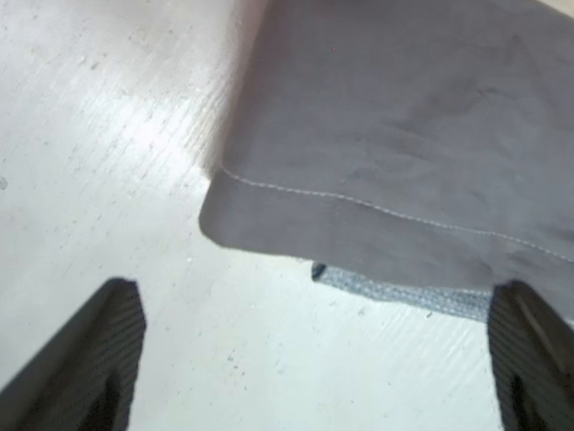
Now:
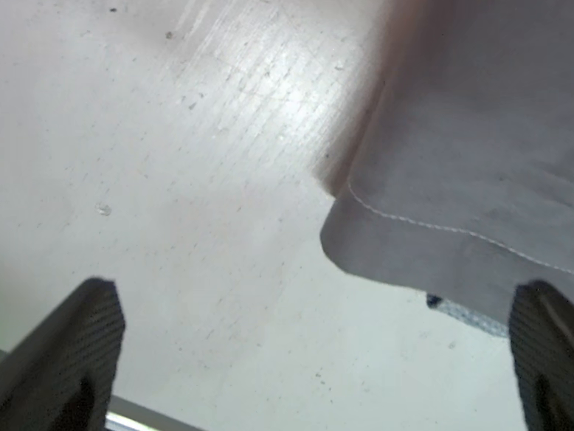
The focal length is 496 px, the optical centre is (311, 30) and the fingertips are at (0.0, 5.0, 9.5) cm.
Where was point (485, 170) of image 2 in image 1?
[341, 132]
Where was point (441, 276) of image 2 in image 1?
[316, 240]
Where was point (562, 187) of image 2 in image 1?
[413, 141]
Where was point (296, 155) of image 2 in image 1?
[200, 115]
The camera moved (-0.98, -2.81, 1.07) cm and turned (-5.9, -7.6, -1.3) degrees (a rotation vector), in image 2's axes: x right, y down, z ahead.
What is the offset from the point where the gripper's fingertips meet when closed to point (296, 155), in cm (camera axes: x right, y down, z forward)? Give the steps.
Match in image 1: (200, 115)
Lens distortion: small
Without the rotation = (200, 115) rotated by (5.9, 7.6, 1.3) degrees = (267, 60)
Parallax in y = 60 - 155 = -95 px
Pixels from centre = 60 - 30 = 30 px
Depth = (focal length · move down - pixels from centre · move ahead) / parallax = (496 · (-2.81) - 30 · 1.07) / (-95) = (-1393.76 - 32.1) / (-95) = -1425.86 / (-95) = 15.0 cm
Right of the camera ≈ -0.4 cm
Down from the camera ≈ 3.5 cm
Offset = (right, down, depth) - fingertips = (-0.4, 3.5, 15.0) - (0.0, 5.0, 9.5) = (-0.4, -1.5, 5.5) cm
Would the fingertips close on that exact spot? no
